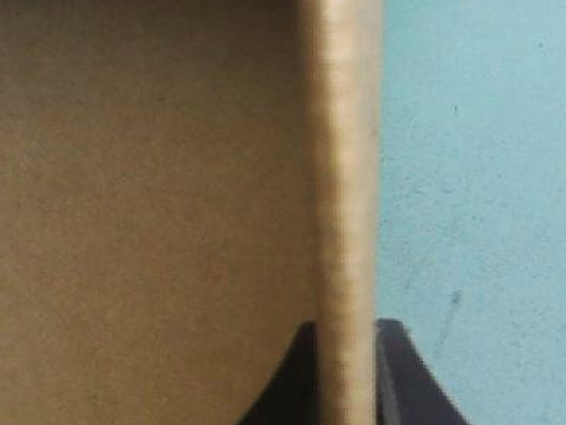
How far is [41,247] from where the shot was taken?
18.6 cm

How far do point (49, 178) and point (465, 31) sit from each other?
1.420 feet

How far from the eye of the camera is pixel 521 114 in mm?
508

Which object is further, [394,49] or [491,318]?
[394,49]

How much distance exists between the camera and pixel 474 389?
1.415ft

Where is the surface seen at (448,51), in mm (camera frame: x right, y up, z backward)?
(127, 124, -537)

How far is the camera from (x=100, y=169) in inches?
7.14

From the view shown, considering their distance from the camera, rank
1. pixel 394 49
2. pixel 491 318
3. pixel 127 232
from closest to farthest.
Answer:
pixel 127 232 < pixel 491 318 < pixel 394 49

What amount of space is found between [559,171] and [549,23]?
132 mm

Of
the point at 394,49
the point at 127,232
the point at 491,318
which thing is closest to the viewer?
the point at 127,232

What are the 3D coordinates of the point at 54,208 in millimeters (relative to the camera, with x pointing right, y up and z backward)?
(-57, 1, -184)

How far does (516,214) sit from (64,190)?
36.2cm

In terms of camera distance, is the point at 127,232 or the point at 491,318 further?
the point at 491,318

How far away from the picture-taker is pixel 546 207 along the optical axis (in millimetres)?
476

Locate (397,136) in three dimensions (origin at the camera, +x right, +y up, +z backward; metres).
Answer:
(0.083, 0.055, -0.509)

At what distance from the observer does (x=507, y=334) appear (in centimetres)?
44.3

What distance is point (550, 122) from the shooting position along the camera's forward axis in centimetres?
50.4

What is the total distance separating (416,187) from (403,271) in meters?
0.063

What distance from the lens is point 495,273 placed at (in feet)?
1.509

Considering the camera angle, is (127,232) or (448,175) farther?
(448,175)

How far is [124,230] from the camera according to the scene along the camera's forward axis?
0.595 ft

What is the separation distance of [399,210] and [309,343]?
38.4cm

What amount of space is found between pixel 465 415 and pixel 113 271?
1.001 ft
